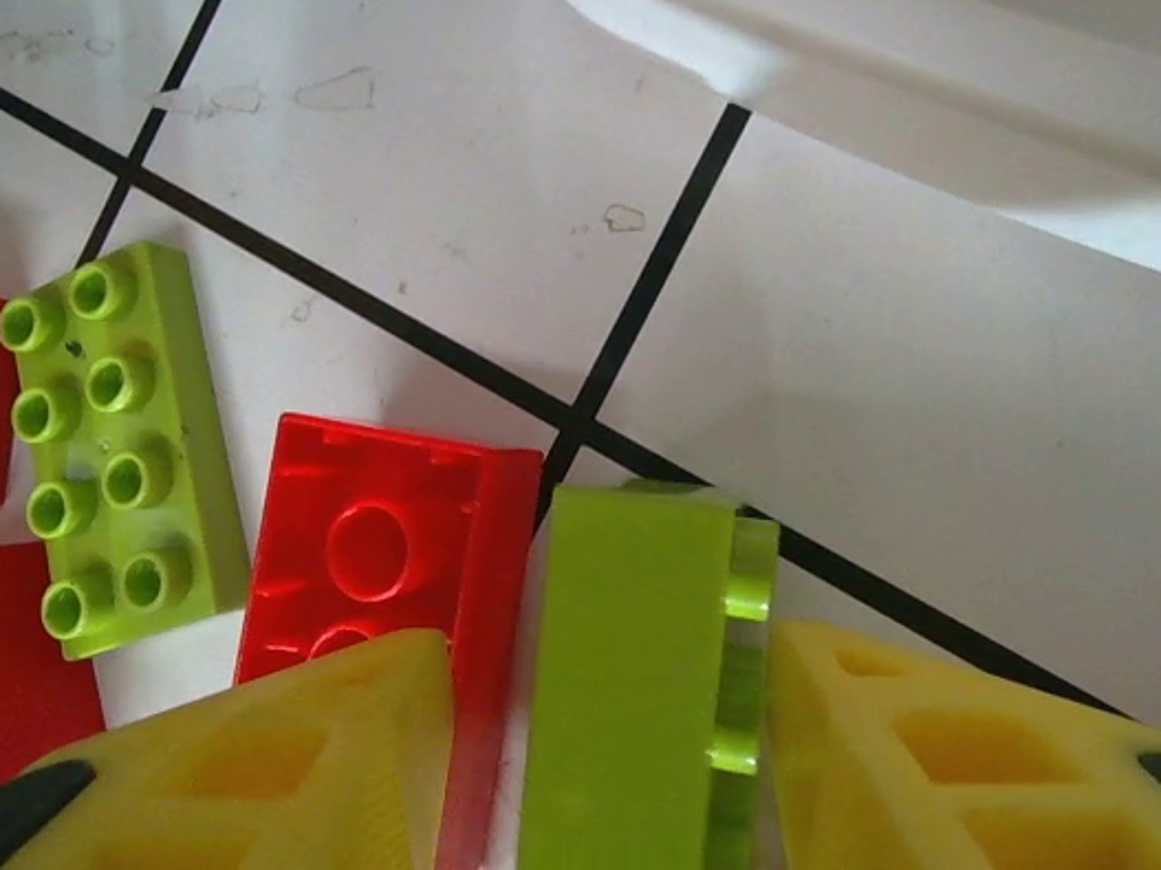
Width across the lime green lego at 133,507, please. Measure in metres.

Approx. 0.032 m

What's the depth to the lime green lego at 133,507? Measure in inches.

Approx. 5.2 in

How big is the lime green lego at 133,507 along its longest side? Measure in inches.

Approx. 2.3 in

